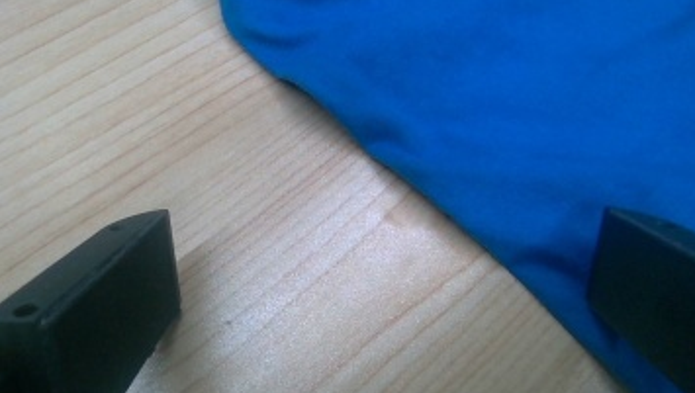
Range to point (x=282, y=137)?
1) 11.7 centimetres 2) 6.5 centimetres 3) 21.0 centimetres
1) 11.7 centimetres
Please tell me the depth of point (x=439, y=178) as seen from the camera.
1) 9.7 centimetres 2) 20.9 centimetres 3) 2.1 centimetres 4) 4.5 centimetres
1) 9.7 centimetres
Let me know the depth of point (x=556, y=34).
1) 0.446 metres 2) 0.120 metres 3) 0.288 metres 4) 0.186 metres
2) 0.120 metres
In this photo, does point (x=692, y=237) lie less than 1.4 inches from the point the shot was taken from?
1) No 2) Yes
1) No
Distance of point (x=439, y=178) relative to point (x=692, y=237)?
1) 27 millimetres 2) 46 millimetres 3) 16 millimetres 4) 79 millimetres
2) 46 millimetres
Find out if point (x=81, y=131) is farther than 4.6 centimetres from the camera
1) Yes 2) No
1) Yes
